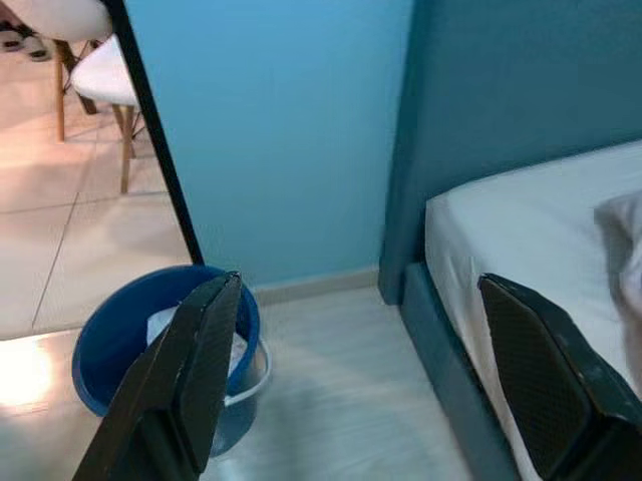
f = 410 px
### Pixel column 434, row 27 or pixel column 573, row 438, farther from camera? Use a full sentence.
Looking at pixel column 434, row 27 and pixel column 573, row 438, the one further back is pixel column 434, row 27.

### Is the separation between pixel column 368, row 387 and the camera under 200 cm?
Yes

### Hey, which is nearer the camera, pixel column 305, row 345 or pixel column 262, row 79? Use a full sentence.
When pixel column 305, row 345 and pixel column 262, row 79 are compared by distance to the camera, the closer is pixel column 262, row 79.

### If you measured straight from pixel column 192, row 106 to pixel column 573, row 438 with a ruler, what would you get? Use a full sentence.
From pixel column 192, row 106 to pixel column 573, row 438 it is 68.2 cm.

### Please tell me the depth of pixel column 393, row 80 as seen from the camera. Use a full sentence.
The depth of pixel column 393, row 80 is 68.2 cm.

